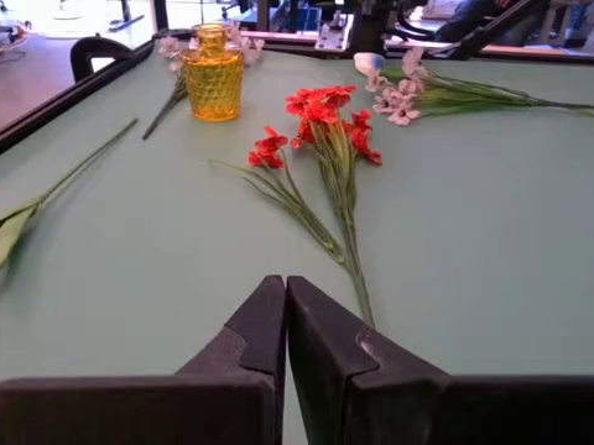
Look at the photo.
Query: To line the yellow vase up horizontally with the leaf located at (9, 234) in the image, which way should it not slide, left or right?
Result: right
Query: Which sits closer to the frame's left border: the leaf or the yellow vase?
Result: the leaf
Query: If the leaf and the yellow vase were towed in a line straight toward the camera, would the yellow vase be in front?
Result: no
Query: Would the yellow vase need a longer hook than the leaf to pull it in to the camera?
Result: yes
